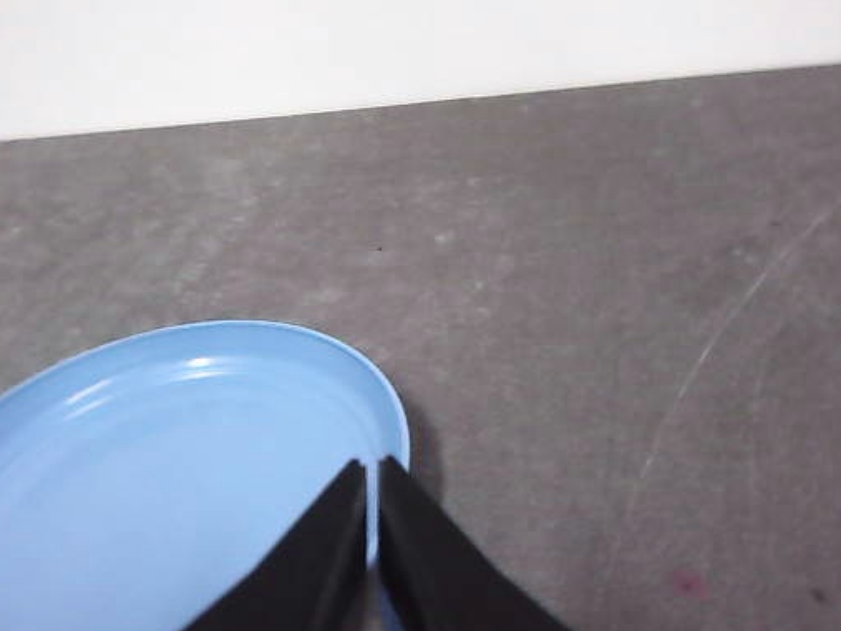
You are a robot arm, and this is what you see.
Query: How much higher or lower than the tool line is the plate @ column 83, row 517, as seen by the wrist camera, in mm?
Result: down: 117
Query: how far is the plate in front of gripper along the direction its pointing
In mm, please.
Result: 146
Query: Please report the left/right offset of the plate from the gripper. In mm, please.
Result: left: 115
